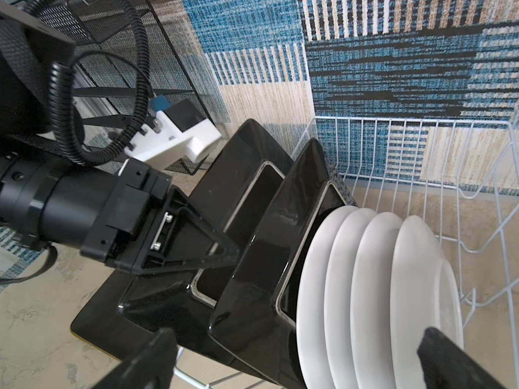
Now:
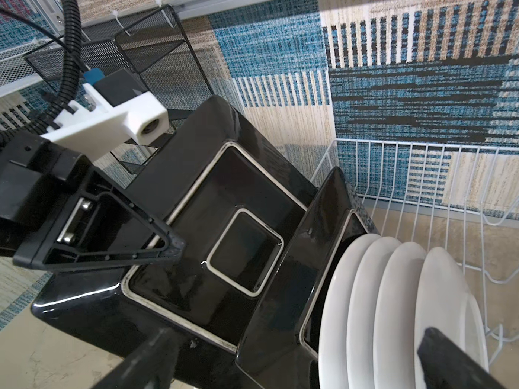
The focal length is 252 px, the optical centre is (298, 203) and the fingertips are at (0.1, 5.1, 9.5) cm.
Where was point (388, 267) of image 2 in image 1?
[365, 235]
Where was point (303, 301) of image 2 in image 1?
[281, 271]
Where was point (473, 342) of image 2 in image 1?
[449, 309]
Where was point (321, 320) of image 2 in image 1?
[298, 289]
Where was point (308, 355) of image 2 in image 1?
[286, 325]
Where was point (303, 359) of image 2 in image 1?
[281, 329]
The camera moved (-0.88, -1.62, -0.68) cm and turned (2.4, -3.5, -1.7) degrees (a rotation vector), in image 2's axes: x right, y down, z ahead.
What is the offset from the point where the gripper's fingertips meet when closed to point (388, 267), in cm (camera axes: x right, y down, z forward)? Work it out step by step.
In image 1: (365, 235)
Lens distortion: small, but non-square pixels can throw off triangulation
Estimated depth ~ 23.6 cm
Right of the camera ~ 8.5 cm
Down from the camera ~ 5.6 cm
From the fingertips = (right, down, depth) - fingertips = (8.5, 5.6, 23.6) - (0.1, 5.1, 9.5) = (8.4, 0.5, 14.1) cm
Is that point where the fingertips would close? no
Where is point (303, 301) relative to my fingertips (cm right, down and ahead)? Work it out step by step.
In image 1: (281, 271)
Lens distortion: small, but non-square pixels can throw off triangulation
Estimated depth ~ 22.0 cm
Right of the camera ~ 0.5 cm
Down from the camera ~ 8.0 cm
From the fingertips = (right, down, depth) - fingertips = (0.5, 8.0, 22.0) - (0.1, 5.1, 9.5) = (0.4, 2.9, 12.5) cm
Is that point where the fingertips would close? no
